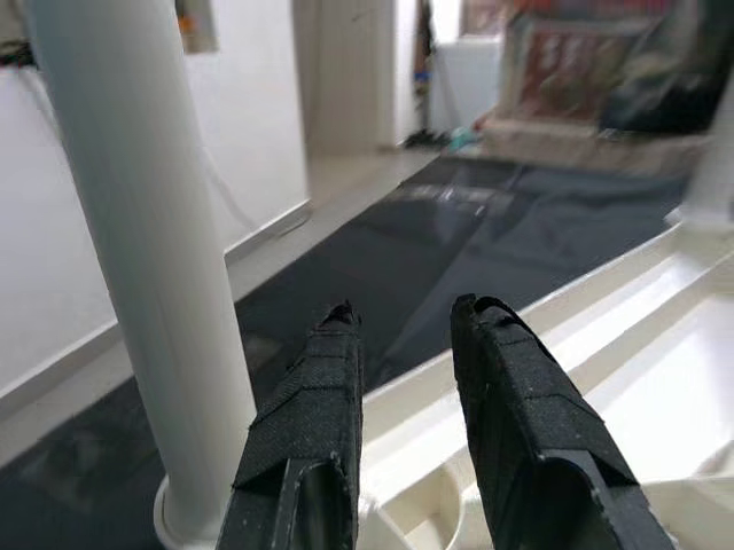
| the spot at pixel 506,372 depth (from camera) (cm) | 7.0 |
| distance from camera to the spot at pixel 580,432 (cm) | 6.0 |
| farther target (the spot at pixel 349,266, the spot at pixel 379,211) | spot at pixel 379,211 |
